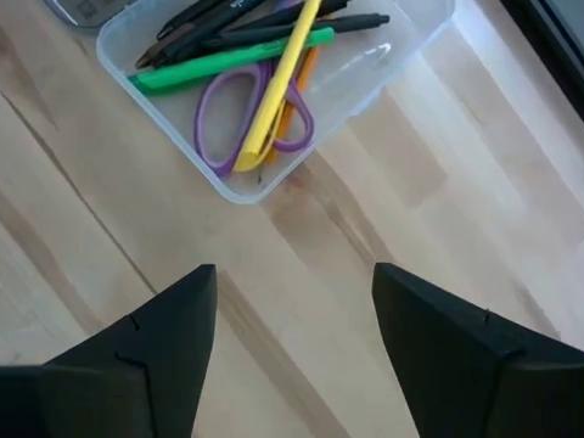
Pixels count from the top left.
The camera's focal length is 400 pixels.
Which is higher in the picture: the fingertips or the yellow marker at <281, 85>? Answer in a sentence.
In the picture, the yellow marker at <281, 85> appears higher than the fingertips.

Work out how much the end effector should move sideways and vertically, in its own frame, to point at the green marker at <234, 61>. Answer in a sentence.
It's 3.2 centimeters left and 6.1 centimeters up in the gripper's frame.

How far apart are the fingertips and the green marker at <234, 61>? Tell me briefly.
Around 19.0 centimeters, I'd say.

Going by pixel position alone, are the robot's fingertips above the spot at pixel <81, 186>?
Nope.

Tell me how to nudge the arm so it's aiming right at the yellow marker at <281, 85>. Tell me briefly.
It needs 0.1 centimeters left and 4.6 centimeters up.

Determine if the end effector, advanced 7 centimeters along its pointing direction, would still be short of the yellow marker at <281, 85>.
Yep.

